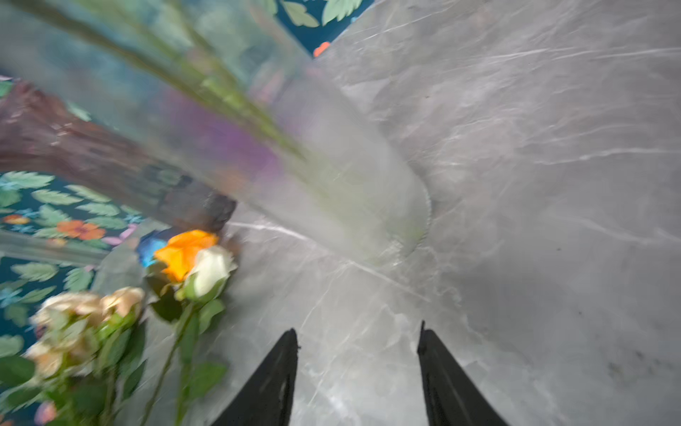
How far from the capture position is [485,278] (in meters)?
0.153

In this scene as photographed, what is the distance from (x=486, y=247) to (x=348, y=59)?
297mm

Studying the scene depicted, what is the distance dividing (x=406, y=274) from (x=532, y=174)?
0.107 m

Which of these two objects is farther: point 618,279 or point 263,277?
point 263,277

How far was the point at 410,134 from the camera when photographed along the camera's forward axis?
22.7 centimetres

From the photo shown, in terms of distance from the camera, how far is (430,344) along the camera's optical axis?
83 mm

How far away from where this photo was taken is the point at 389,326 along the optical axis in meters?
0.175

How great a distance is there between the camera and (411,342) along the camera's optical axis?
0.163 metres

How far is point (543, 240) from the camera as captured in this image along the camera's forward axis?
0.470ft

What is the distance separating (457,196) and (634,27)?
152 millimetres

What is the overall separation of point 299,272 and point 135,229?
2.057 ft

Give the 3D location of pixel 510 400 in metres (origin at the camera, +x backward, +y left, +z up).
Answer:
(-0.127, -0.082, -0.097)

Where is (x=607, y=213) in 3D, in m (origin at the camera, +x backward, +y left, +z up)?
(-0.132, -0.139, -0.004)

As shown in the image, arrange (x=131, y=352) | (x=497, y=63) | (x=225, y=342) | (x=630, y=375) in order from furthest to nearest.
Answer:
1. (x=131, y=352)
2. (x=225, y=342)
3. (x=497, y=63)
4. (x=630, y=375)

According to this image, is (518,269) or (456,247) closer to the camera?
(518,269)

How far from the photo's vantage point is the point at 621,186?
13.2 centimetres

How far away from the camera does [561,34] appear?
0.182m

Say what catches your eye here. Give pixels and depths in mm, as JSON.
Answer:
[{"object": "white rose", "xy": [212, 269], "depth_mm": 276}]
